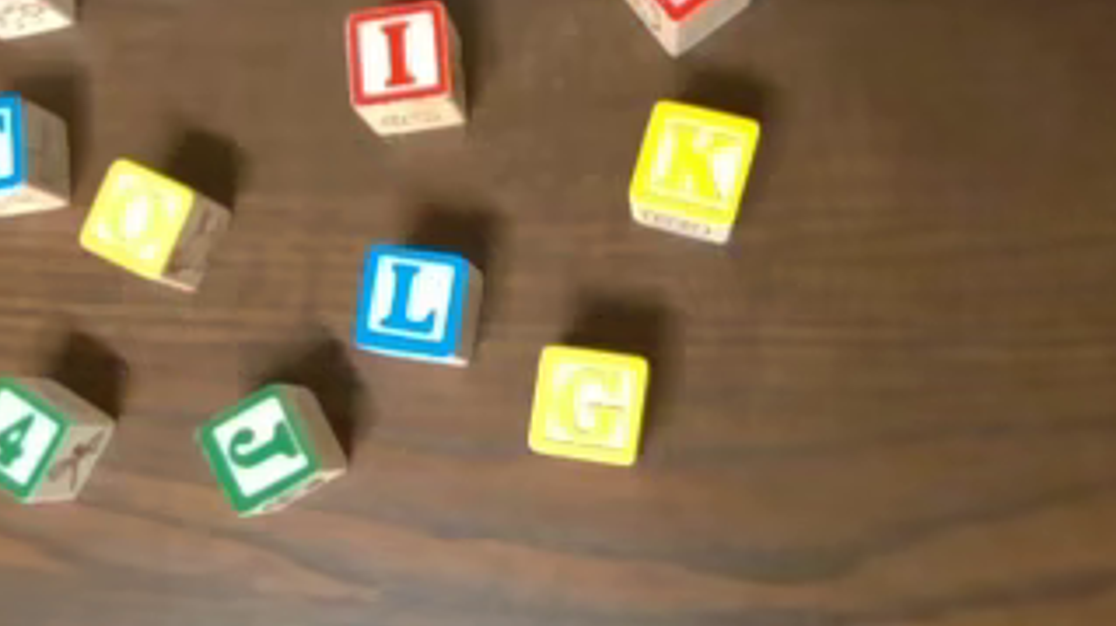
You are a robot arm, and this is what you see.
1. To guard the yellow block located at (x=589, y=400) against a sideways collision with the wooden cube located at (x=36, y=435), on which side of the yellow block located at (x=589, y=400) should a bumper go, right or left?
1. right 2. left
2
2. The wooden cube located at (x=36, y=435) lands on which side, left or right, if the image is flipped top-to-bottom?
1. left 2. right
1
